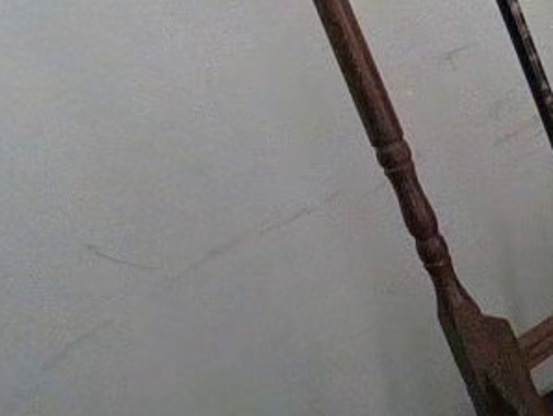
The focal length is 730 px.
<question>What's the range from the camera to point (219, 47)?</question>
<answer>349 millimetres</answer>
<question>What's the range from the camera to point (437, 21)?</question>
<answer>377 millimetres</answer>
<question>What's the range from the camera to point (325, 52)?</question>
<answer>361 millimetres</answer>
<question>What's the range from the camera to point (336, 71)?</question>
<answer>364 millimetres</answer>
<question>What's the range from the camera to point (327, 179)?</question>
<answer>369 millimetres</answer>
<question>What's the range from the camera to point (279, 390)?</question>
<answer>379 millimetres</answer>
